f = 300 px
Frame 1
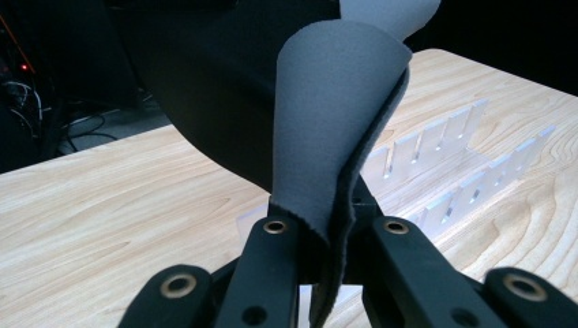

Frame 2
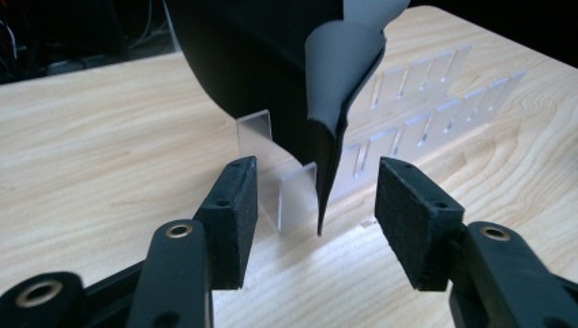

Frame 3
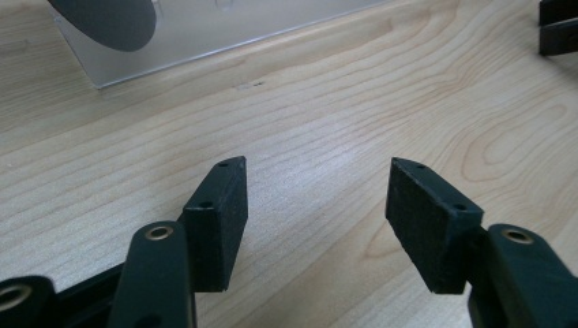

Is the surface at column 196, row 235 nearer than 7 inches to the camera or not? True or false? True
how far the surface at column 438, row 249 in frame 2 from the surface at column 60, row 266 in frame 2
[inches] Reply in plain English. Measured point to point, the surface at column 438, row 249 in frame 2 and the surface at column 60, row 266 in frame 2 are 10 inches apart.
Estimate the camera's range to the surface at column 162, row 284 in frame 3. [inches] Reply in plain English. Judging by eye, the surface at column 162, row 284 in frame 3 is 2 inches from the camera.
